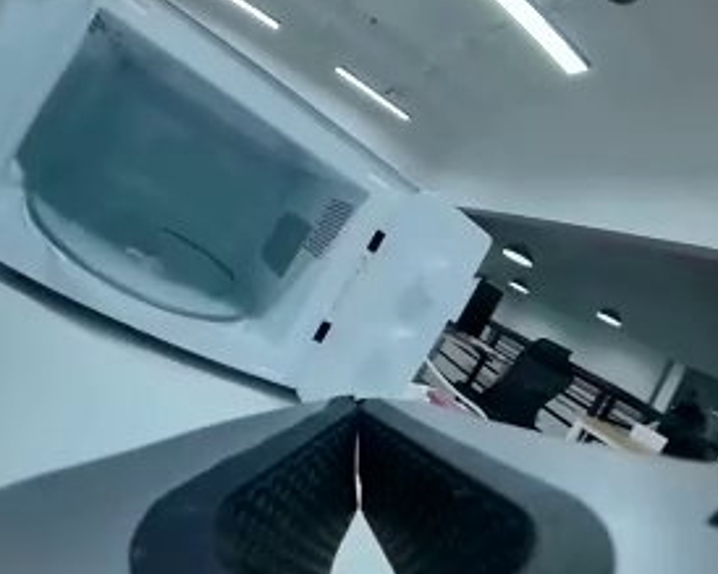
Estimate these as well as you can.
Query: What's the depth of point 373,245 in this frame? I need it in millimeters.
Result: 383 mm
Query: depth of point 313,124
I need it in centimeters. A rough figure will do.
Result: 31 cm
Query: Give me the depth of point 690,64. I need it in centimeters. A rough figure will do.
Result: 218 cm
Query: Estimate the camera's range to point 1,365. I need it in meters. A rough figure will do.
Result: 0.19 m
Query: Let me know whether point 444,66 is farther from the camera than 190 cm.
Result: yes
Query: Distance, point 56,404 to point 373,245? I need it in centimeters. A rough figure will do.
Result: 29 cm
